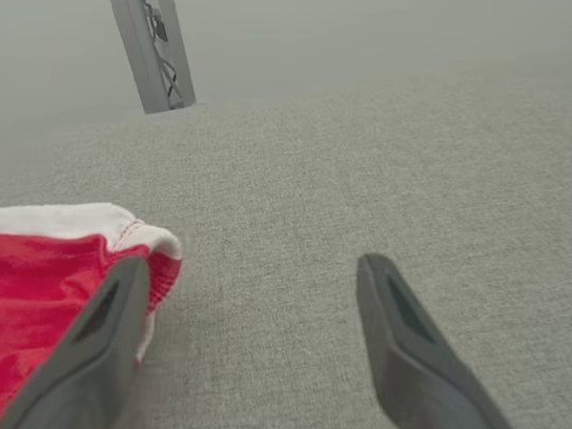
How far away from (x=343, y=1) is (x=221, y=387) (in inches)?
21.87

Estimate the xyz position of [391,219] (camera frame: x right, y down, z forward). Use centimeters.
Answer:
(4.7, 0.2, 23.6)

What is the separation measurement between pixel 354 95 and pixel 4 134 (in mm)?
502

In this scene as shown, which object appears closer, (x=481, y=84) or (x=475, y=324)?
(x=475, y=324)

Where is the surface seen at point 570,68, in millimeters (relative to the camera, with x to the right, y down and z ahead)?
(190, -98, 362)

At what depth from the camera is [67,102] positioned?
0.642 metres

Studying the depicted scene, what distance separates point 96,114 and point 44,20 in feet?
0.408

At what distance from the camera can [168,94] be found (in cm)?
67.2

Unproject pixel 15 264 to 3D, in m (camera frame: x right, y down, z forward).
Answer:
(-0.097, 0.018, 0.178)

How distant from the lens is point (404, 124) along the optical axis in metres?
0.314

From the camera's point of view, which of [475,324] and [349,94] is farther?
[349,94]

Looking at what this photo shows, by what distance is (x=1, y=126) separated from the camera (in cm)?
64.2

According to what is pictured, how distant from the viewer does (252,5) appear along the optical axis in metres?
0.613

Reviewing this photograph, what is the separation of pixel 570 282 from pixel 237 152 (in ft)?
0.593

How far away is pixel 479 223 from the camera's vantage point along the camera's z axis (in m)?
0.230

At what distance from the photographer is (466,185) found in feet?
0.831

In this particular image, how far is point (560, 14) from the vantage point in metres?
0.666

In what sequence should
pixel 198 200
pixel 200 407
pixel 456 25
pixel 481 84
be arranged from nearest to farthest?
pixel 200 407, pixel 198 200, pixel 481 84, pixel 456 25

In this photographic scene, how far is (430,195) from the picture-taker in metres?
0.250

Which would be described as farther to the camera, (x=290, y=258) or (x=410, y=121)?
(x=410, y=121)

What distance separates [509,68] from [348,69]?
12.63 inches

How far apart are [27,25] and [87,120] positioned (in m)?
0.129

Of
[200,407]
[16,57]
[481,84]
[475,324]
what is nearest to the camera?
[200,407]
